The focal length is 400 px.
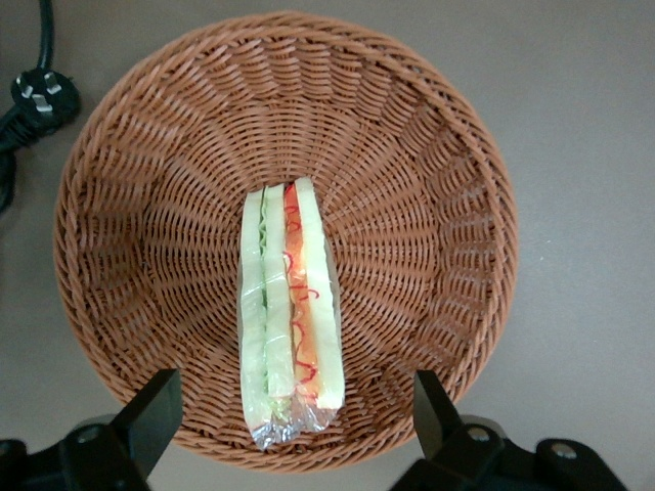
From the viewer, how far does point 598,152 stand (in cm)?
29.7

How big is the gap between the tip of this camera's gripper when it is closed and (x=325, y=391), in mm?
33

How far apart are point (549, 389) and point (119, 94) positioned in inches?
14.93

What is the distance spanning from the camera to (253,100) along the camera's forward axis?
0.908 feet

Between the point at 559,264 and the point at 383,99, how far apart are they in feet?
0.62

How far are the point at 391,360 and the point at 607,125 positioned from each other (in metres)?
0.24

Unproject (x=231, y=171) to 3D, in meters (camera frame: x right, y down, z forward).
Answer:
(-0.070, -0.056, 0.280)

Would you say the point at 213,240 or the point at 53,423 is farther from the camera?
the point at 53,423

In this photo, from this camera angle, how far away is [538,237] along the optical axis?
30.5 centimetres

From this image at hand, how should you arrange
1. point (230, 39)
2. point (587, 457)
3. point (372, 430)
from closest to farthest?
point (587, 457) → point (230, 39) → point (372, 430)

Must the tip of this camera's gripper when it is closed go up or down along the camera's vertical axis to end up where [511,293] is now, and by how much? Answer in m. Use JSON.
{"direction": "up", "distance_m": 0.026}

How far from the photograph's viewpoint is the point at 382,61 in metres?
0.23

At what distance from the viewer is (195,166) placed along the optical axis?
0.923 ft

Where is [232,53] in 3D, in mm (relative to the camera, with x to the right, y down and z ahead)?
(-60, -121, 241)

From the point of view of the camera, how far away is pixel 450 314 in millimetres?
279

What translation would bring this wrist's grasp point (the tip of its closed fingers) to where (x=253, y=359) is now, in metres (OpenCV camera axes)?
(-0.027, 0.003, 0.038)

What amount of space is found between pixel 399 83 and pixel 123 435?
0.22 metres

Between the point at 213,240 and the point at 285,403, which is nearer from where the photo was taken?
the point at 285,403

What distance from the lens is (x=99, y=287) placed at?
0.874ft

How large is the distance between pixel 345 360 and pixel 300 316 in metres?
0.11

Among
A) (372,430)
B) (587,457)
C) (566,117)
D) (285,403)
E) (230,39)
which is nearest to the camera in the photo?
(587,457)

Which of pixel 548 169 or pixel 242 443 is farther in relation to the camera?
pixel 548 169

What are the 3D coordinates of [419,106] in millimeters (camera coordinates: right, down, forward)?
(55, -90, 246)

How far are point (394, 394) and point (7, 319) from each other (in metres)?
0.30

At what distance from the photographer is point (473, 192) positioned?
0.25 metres

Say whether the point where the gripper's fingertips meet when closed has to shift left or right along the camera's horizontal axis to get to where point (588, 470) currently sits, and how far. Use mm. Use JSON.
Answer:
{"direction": "right", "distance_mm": 71}

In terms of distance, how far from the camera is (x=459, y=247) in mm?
276
